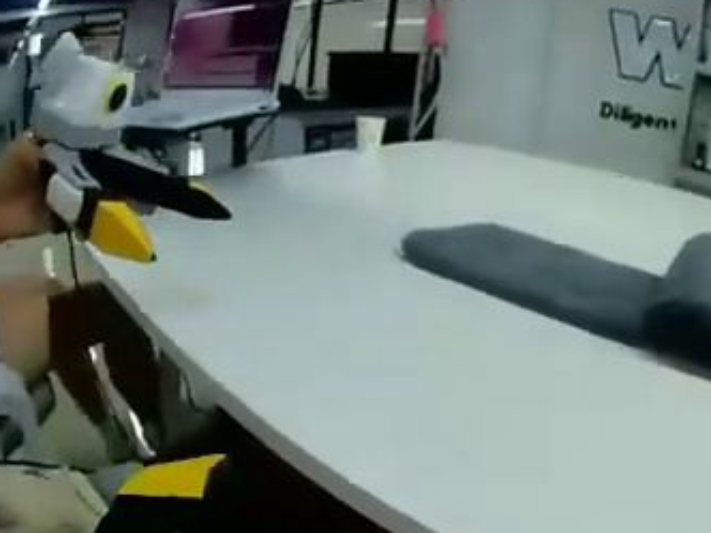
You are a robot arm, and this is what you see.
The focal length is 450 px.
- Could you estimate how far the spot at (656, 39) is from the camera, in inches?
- It's roughly 81.8 inches from the lens.
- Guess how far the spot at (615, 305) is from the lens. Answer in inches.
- Close to 14.1 inches.
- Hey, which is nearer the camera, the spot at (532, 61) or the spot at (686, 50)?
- Should be the spot at (686, 50).
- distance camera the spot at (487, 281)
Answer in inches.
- I'd estimate 16.3 inches.
